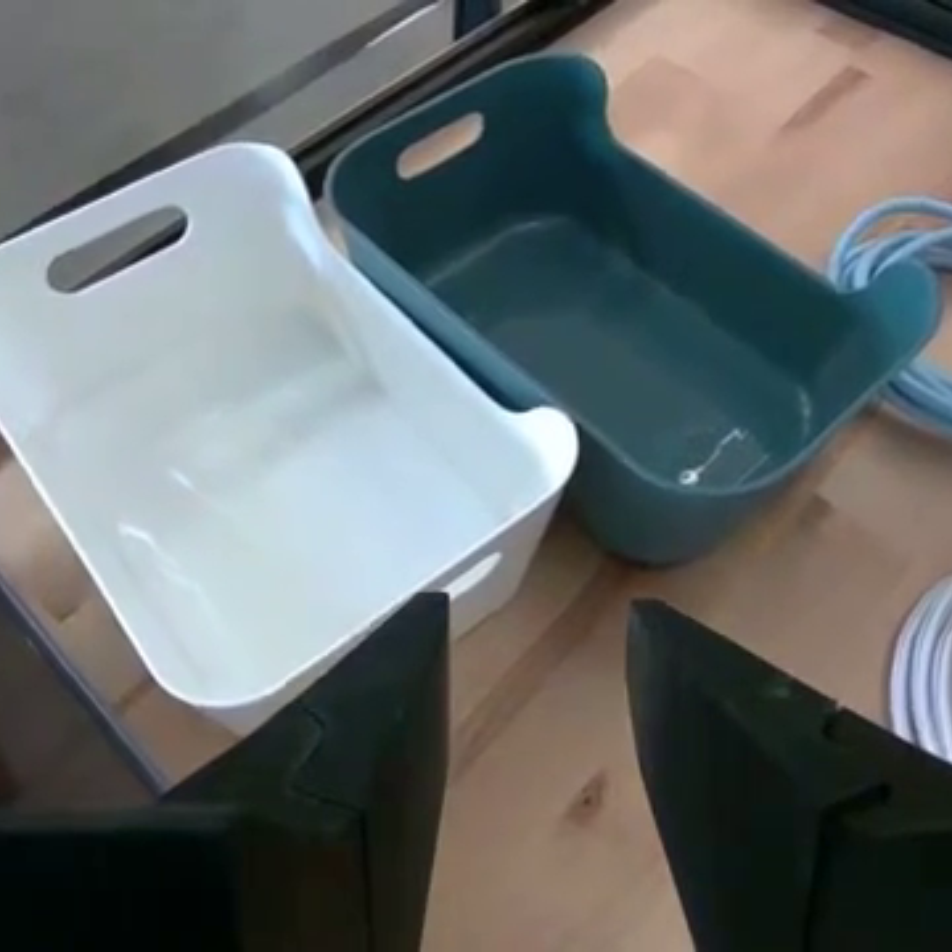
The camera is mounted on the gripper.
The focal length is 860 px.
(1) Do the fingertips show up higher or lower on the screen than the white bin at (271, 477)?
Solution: lower
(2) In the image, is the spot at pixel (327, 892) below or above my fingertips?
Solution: below
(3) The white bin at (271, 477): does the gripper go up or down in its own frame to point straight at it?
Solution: down
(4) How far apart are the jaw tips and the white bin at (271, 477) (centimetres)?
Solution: 24.9 centimetres
